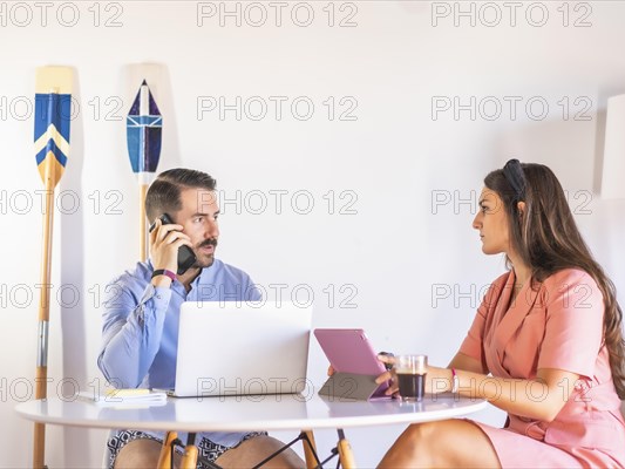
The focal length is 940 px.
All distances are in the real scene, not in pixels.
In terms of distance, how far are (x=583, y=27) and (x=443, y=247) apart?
97 cm

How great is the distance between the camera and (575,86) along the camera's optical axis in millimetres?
3463

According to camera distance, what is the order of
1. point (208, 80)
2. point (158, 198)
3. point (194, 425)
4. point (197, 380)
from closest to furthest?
point (194, 425), point (197, 380), point (158, 198), point (208, 80)

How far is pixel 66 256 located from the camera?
3.37m

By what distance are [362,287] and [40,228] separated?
1.18 meters

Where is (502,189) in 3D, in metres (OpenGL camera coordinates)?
(0.51, 0.12, -2.51)

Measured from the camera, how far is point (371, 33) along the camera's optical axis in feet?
11.3

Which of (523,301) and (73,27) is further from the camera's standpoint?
(73,27)

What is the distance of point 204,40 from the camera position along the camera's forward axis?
3398 mm

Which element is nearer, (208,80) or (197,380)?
(197,380)

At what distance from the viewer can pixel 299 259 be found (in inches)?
134

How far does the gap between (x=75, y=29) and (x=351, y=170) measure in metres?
1.12

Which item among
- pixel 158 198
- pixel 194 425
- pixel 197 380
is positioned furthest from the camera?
pixel 158 198

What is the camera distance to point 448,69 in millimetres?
3451

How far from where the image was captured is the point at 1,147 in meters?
3.37

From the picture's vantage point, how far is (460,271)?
343cm

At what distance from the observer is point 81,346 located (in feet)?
11.1

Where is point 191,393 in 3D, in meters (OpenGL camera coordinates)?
(-0.29, -0.38, -2.22)

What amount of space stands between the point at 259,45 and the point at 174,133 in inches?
17.6

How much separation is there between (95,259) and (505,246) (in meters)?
1.56

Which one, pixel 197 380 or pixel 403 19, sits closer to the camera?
pixel 197 380

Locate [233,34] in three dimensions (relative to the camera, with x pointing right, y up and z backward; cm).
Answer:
(-29, 73, -341)

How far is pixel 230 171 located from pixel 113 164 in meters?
0.42
